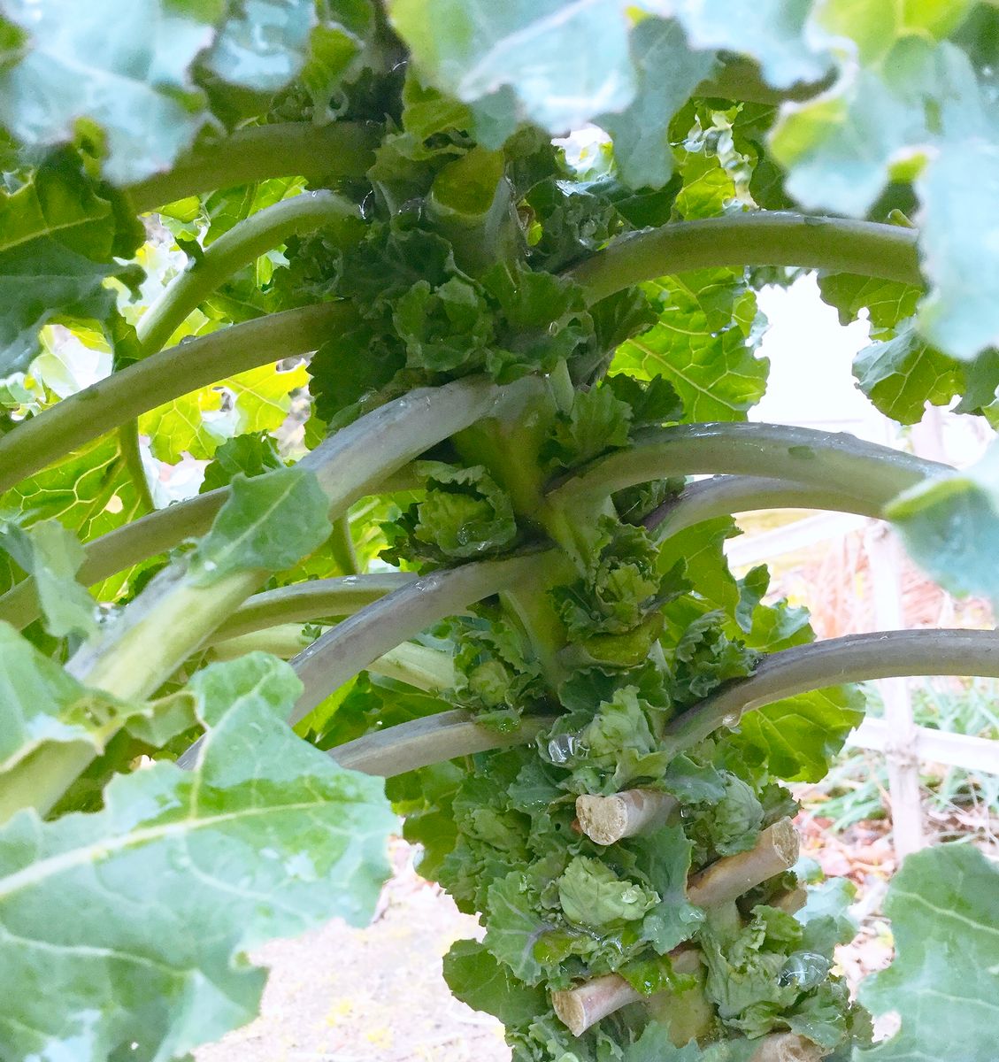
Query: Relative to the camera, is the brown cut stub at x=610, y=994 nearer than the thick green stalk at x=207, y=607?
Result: no
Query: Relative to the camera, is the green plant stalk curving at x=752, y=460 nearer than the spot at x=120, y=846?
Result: no
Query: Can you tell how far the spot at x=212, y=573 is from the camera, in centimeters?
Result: around 47.4 centimeters
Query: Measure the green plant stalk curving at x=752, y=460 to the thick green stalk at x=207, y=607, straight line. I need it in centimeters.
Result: around 21.7 centimeters
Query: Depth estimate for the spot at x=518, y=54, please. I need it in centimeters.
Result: around 40.8 centimeters
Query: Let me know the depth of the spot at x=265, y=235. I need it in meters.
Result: around 0.645 meters
